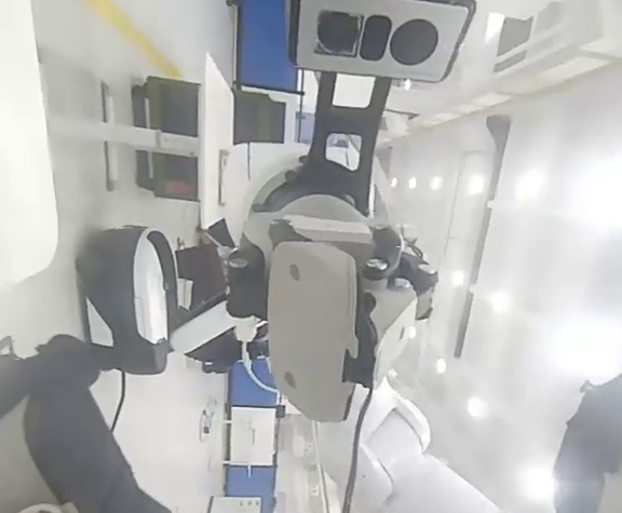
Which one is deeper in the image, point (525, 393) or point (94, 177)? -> point (525, 393)
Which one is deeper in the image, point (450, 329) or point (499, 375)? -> point (450, 329)
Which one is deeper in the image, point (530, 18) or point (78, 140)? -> point (530, 18)
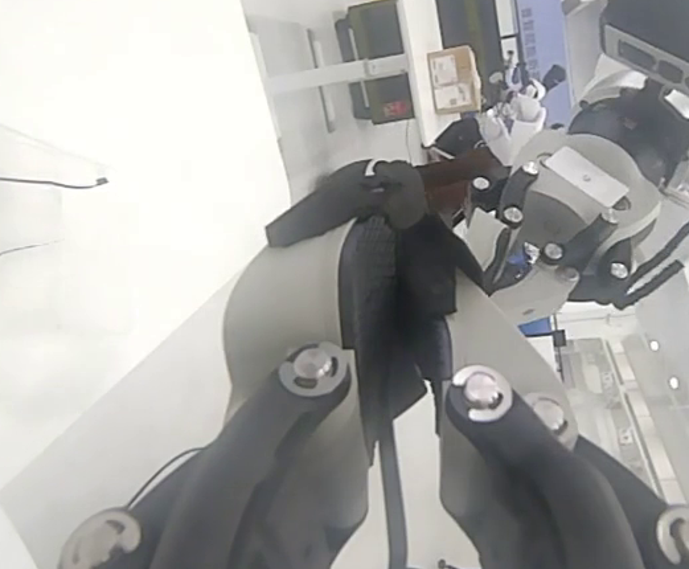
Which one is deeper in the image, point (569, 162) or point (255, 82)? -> point (255, 82)
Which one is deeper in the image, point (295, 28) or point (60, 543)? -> point (295, 28)
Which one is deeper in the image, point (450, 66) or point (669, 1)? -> point (450, 66)
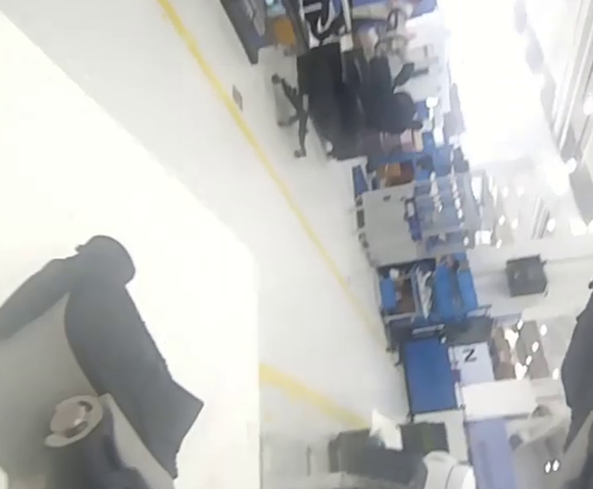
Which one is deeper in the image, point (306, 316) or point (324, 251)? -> point (324, 251)
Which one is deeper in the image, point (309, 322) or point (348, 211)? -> point (348, 211)
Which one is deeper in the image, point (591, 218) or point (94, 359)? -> point (591, 218)
